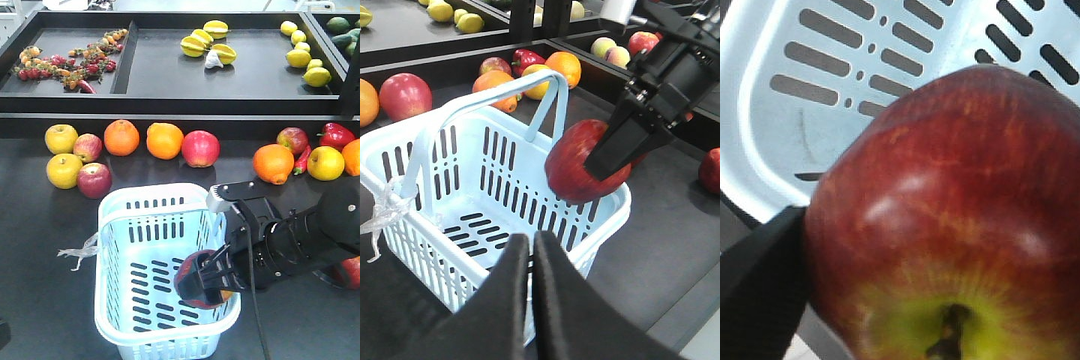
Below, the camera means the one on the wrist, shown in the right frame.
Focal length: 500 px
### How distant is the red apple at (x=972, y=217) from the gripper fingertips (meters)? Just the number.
0.033

